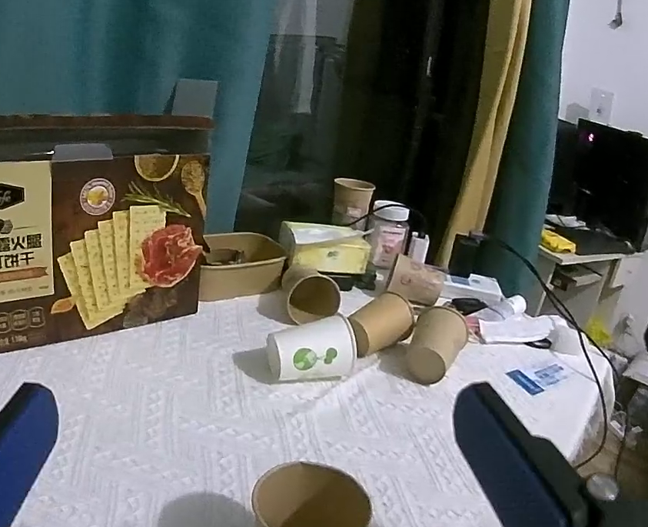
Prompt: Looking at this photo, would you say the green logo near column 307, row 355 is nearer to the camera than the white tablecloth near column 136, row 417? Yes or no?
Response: no

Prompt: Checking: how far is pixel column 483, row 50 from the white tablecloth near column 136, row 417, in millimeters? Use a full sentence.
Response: The distance of pixel column 483, row 50 from the white tablecloth near column 136, row 417 is about 1194 mm.

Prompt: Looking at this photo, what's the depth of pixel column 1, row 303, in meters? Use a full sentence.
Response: The distance from the camera to pixel column 1, row 303 is 0.410 m.

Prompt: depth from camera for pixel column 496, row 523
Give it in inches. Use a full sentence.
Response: In this image, the depth of pixel column 496, row 523 is roughly 14.0 in.

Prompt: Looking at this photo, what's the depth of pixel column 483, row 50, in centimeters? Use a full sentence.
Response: The distance from the camera to pixel column 483, row 50 is 113.6 cm.

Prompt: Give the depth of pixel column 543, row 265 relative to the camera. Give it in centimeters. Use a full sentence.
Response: Pixel column 543, row 265 sits 130.9 cm from the camera.

